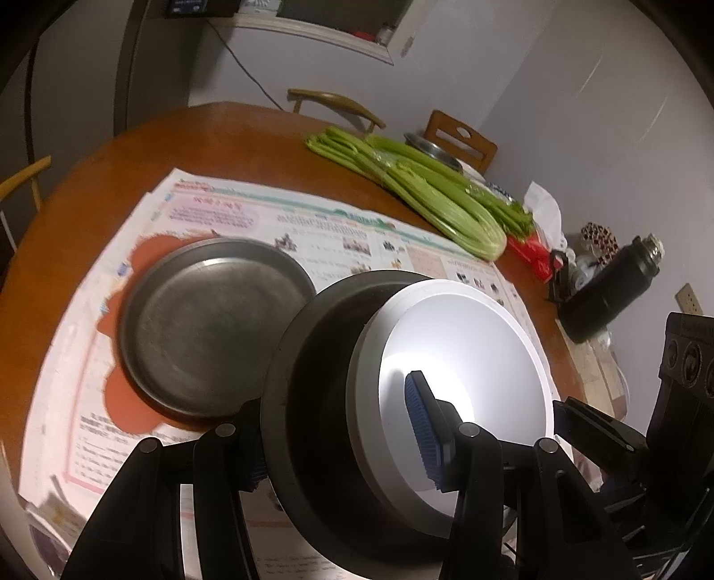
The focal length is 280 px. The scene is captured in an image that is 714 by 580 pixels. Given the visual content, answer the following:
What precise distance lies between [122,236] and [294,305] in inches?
8.01

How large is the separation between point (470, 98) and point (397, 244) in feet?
4.626

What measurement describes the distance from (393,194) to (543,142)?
3.420ft

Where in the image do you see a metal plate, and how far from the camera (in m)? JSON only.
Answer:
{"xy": [210, 330], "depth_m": 0.173}

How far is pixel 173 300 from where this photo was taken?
177mm

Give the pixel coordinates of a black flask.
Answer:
(607, 286)

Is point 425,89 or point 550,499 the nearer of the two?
point 550,499

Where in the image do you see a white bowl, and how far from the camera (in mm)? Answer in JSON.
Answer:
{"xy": [464, 353], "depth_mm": 139}

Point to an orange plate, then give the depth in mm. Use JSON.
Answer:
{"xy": [152, 254], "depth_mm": 171}

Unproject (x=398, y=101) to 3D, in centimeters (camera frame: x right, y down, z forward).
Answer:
(23.7, -104.1, 111.4)

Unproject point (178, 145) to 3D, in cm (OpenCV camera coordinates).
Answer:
(-27.9, -25.6, 32.1)

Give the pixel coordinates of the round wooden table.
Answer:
[134, 152]

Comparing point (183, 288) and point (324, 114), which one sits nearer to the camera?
point (183, 288)

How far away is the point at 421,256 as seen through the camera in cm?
36.4

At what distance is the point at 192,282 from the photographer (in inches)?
7.48

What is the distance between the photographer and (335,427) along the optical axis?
9.2 centimetres

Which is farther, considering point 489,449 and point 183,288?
point 183,288

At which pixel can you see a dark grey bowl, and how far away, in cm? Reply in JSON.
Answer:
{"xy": [313, 379], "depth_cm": 9.4}

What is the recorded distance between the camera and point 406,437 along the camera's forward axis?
120 mm

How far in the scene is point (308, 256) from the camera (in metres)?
0.281

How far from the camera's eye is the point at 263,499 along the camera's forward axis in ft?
0.451

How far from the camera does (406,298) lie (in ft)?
0.339

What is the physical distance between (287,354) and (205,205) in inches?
10.37
